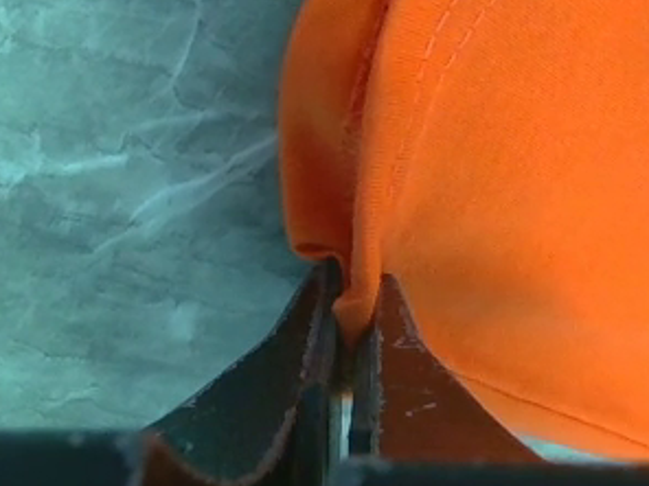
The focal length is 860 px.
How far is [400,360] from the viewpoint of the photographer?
4.03 inches

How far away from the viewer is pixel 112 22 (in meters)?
0.119

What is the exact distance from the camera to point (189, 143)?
133mm

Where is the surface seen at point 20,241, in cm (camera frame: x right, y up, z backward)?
(-4.7, 0.0, -13.7)

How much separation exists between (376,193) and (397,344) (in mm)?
37

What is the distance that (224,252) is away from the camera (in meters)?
0.146

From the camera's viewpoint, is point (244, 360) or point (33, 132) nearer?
point (244, 360)

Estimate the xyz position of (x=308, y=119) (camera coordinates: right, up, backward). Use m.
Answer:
(-0.002, 0.019, -0.131)

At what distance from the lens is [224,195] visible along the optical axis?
0.140 metres

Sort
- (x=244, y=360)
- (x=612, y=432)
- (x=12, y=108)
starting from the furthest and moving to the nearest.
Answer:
(x=612, y=432) > (x=12, y=108) > (x=244, y=360)

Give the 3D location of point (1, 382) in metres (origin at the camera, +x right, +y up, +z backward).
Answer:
(-0.055, -0.024, -0.153)

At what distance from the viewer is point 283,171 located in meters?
0.135

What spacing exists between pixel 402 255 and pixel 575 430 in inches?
2.85

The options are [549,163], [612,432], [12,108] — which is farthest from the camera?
[612,432]

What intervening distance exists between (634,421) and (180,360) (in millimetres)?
106

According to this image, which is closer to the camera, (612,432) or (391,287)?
(391,287)

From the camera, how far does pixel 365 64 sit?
12.8 centimetres

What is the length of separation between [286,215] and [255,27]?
32 millimetres

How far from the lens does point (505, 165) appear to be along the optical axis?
5.71 inches

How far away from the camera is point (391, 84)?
129mm

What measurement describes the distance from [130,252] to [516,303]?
7.3 cm

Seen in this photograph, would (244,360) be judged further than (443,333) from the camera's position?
No

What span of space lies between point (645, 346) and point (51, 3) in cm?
13.6
